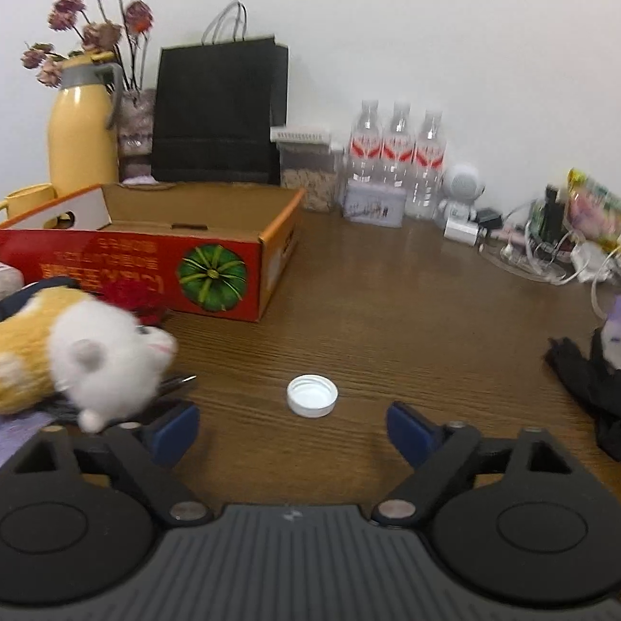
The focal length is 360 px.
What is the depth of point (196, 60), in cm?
51.8
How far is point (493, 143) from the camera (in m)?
0.566
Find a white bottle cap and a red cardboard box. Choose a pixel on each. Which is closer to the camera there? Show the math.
White bottle cap: at (312, 395), depth: about 20.7 cm
Red cardboard box: at (211, 246), depth: about 25.4 cm
Depths: 20.7 < 25.4
Closer: white bottle cap
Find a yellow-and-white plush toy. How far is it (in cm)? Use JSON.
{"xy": [84, 347], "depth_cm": 13.5}
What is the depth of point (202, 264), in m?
0.263
